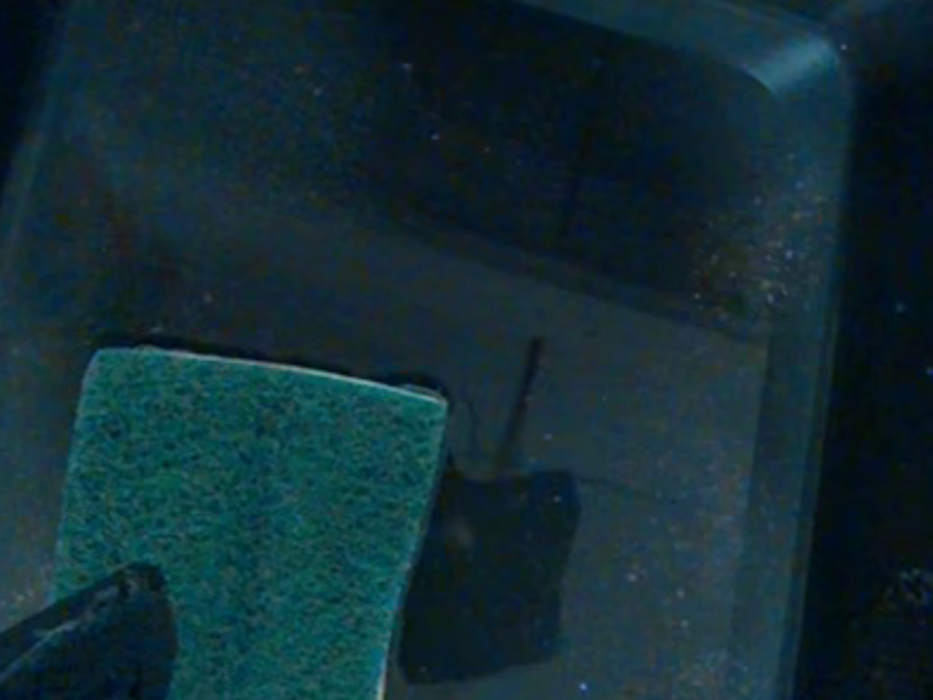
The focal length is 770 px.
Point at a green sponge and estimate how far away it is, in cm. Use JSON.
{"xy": [250, 479], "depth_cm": 12.2}
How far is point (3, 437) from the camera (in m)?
0.134
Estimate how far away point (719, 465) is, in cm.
16.9
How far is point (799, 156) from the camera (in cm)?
18.2
